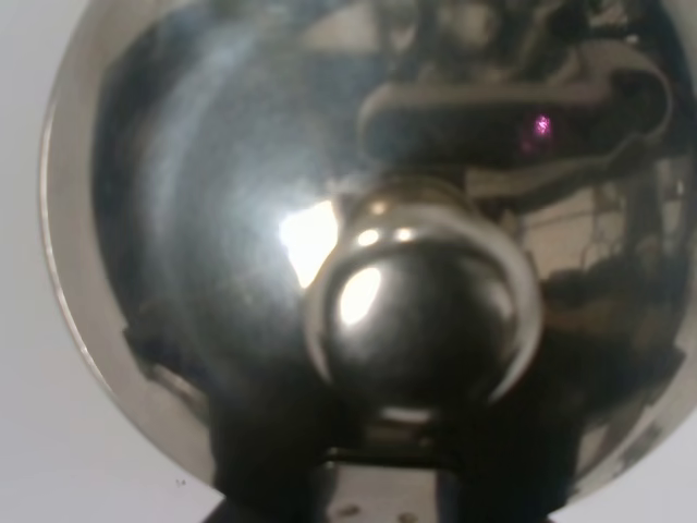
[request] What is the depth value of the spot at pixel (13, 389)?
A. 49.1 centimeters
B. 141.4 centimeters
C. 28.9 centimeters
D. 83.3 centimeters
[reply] C.
